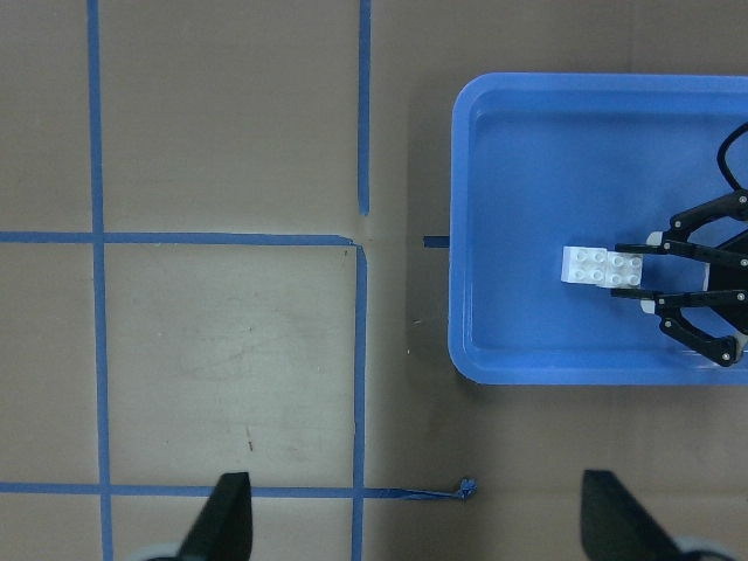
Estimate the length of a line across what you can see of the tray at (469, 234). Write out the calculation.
True size ≈ 26.4 cm
Opposite edges: (598, 75), (598, 383)
Size in the image = 383 - 75 = 308 px
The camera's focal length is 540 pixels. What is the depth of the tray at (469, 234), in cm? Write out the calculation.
Distance = focal length * true size / size in the image = 540 * 26.4 / 308 = 46.3 cm
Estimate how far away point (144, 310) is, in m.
0.502
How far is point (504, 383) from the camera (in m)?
0.477
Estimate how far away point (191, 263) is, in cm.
49.8
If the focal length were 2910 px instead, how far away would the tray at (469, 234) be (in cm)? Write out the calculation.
Distance = focal length * true size / size in the image = 2910 * 26.4 / 308 = 249.4 cm
